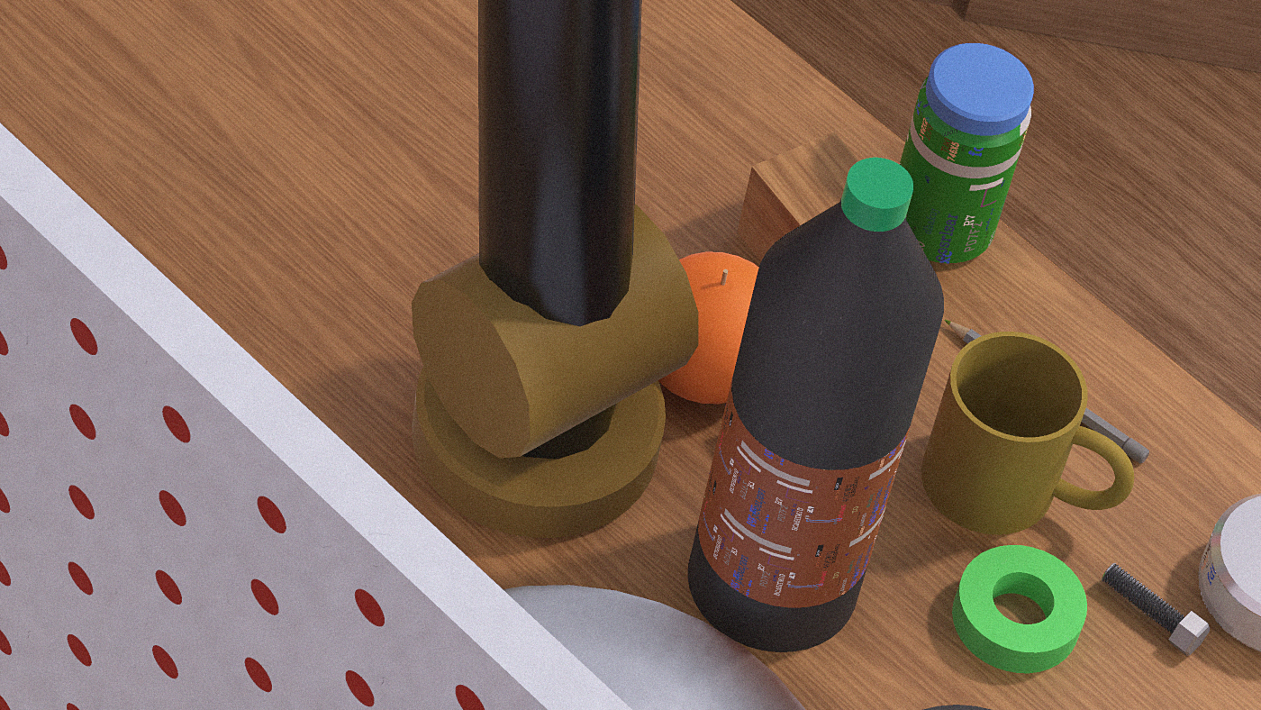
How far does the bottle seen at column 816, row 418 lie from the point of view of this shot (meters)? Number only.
1.72
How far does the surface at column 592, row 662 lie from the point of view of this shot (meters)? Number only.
1.84
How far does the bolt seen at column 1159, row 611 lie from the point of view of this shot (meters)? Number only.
1.89
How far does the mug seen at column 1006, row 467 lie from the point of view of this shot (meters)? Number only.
1.88
